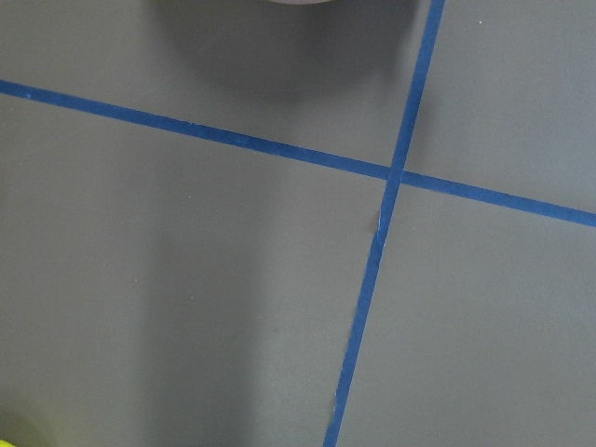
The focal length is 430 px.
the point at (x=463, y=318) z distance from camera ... 335 millimeters.
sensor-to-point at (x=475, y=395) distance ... 339 millimeters.
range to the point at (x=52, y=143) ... 332 millimeters.
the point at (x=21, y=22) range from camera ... 326 millimeters.
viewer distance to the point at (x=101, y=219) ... 335 millimeters.
